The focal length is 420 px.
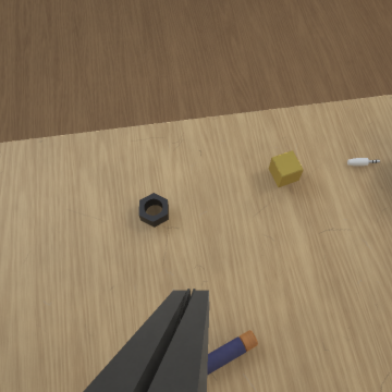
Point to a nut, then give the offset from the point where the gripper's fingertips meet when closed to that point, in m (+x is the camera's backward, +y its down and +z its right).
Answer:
(151, 202), offset (-0.268, -0.027, -0.039)

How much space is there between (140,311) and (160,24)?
1.542 metres

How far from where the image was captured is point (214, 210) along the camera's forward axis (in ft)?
1.344

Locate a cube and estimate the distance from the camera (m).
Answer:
[285, 169], 0.402 m

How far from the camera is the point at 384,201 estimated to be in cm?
41.1

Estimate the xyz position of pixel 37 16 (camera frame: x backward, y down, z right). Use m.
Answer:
(-1.713, -0.683, -0.596)

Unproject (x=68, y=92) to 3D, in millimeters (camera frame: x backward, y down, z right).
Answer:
(-1553, -363, -436)

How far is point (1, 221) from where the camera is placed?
40.9 centimetres

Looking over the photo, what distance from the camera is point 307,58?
1.626 metres

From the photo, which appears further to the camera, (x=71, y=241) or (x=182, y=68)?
(x=182, y=68)

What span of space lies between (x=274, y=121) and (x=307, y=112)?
41mm

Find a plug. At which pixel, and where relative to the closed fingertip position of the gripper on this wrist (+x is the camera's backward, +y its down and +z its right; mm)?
(360, 161), offset (-285, -68, 172)

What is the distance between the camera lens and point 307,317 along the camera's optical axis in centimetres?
36.3

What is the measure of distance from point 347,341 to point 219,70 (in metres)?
1.382

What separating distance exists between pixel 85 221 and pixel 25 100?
1.273 m

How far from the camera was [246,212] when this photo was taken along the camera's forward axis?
0.408 m

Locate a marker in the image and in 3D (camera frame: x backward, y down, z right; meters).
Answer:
(231,351), at (-0.339, 0.125, 0.029)

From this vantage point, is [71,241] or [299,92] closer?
[71,241]

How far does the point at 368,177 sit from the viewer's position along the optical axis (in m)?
0.423

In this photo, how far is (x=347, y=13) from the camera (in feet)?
5.706
